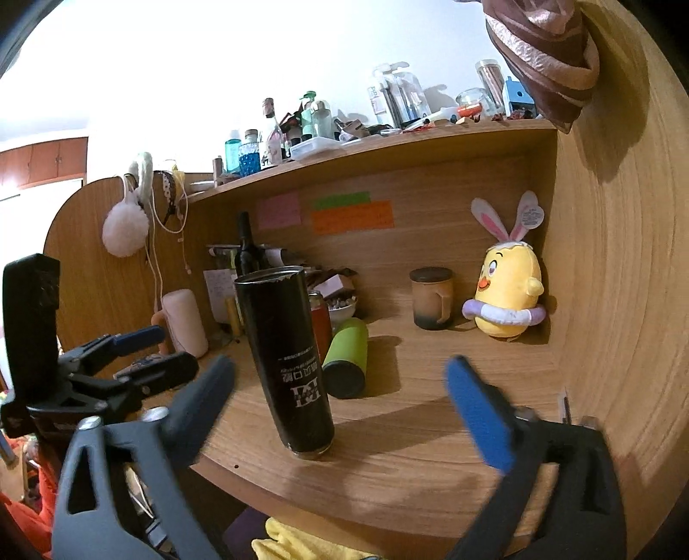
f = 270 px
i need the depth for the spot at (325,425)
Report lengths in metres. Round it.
Roughly 0.25 metres.
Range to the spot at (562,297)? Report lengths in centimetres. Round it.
Roughly 31 centimetres.
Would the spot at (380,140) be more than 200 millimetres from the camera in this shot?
Yes.
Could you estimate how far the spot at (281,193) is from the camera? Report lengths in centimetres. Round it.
Roughly 68 centimetres.
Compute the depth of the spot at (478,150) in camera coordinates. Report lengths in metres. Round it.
Roughly 0.39 metres.
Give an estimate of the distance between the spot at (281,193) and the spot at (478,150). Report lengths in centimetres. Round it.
Roughly 50 centimetres.
